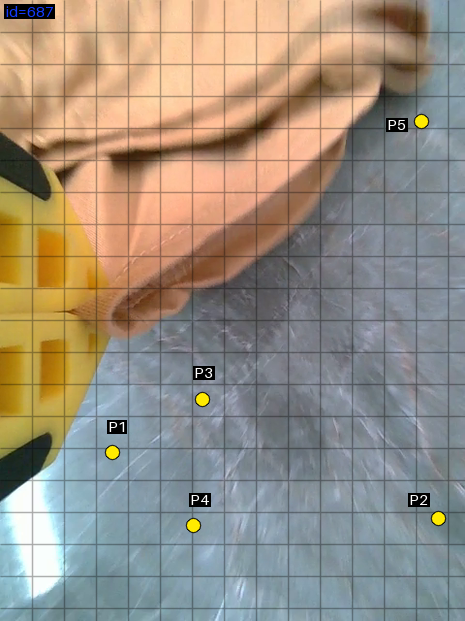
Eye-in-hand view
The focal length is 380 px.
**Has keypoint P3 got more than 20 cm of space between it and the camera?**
No.

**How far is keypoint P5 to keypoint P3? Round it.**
15 cm.

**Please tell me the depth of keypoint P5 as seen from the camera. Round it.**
16 cm.

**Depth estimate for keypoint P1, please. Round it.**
14 cm.

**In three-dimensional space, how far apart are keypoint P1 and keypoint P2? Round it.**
11 cm.

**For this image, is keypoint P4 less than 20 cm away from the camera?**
Yes.

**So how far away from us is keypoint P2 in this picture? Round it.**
12 cm.

